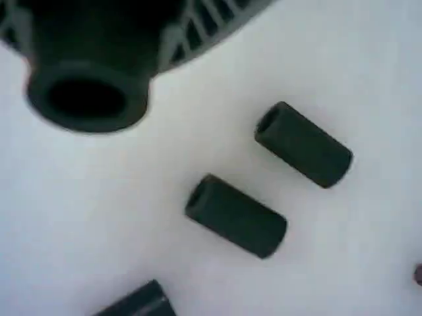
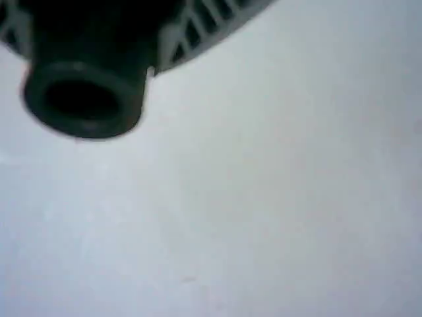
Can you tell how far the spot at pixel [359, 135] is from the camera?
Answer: Approx. 8.5 inches
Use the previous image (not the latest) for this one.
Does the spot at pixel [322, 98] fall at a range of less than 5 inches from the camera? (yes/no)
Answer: No
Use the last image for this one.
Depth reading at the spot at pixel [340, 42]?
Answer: Approx. 8.4 inches
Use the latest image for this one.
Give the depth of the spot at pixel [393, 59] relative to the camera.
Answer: Approx. 8.2 inches
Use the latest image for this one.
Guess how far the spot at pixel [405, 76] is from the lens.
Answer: Approx. 8.1 inches
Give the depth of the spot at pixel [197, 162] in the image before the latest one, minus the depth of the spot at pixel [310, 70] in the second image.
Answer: 1.5 inches
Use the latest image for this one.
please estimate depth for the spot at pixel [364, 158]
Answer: Approx. 8.6 inches
